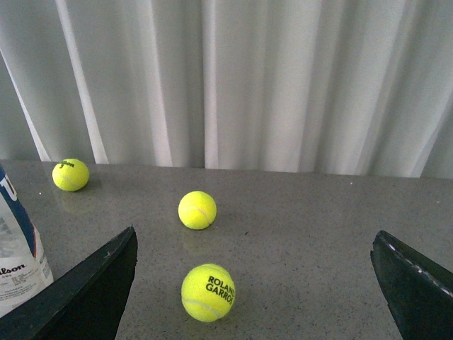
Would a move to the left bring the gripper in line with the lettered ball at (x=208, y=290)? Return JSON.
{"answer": true}
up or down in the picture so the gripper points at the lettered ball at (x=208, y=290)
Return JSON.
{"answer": "down"}
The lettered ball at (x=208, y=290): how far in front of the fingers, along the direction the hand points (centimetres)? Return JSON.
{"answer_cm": 13.3}
